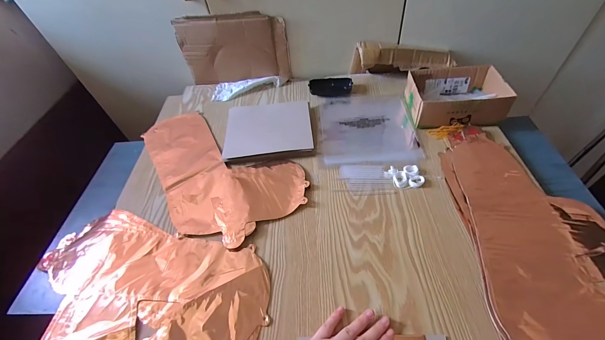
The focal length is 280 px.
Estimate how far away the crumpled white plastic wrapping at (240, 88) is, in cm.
74.9
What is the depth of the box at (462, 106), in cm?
60.5
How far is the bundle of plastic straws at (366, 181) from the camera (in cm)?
52.8
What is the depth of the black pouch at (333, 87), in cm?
72.0
